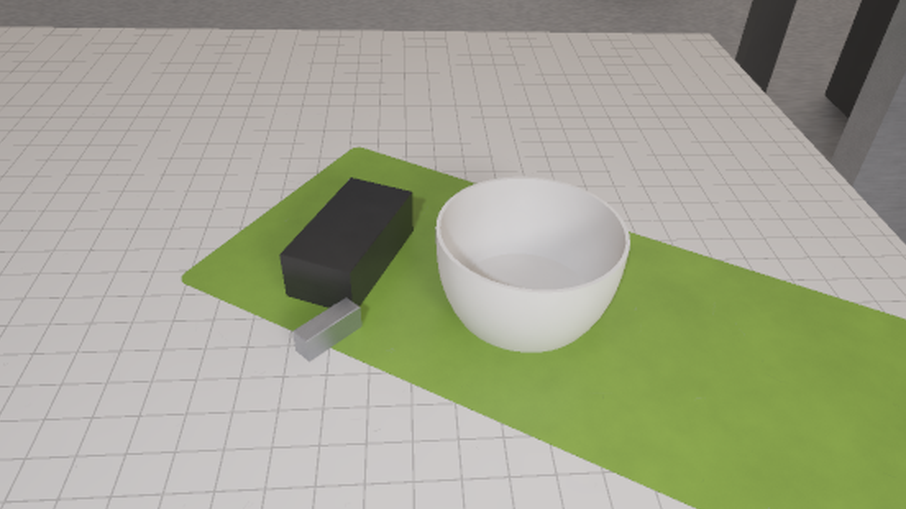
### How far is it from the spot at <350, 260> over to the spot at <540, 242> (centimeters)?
About 18 cm

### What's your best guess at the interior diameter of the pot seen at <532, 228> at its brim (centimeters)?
About 15 cm

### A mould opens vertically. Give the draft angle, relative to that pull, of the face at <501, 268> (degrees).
About 90°

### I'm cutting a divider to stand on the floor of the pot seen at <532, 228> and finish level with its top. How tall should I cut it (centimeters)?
About 7 cm

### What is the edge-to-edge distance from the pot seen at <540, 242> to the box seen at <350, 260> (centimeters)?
About 5 cm

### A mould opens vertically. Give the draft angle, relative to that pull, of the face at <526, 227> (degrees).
About 15°

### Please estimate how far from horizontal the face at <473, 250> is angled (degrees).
About 69°

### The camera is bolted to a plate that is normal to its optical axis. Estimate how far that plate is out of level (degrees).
About 51°

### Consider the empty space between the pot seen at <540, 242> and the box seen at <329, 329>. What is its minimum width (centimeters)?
About 7 cm

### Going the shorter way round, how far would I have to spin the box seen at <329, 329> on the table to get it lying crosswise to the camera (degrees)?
About 48°

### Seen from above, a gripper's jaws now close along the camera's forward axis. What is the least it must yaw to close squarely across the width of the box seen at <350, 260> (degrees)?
About 70°

